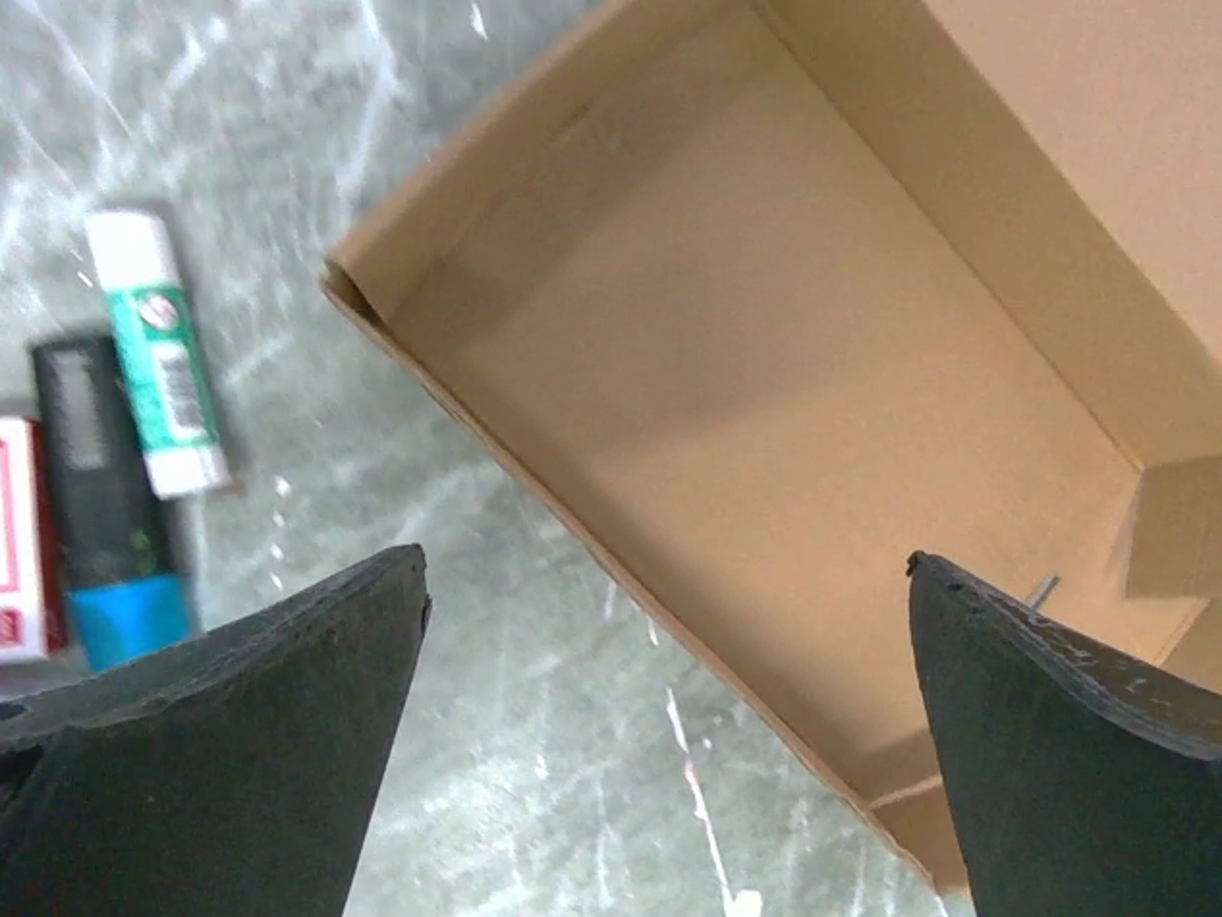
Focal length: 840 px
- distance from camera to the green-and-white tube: 23cm
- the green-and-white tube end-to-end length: 8cm
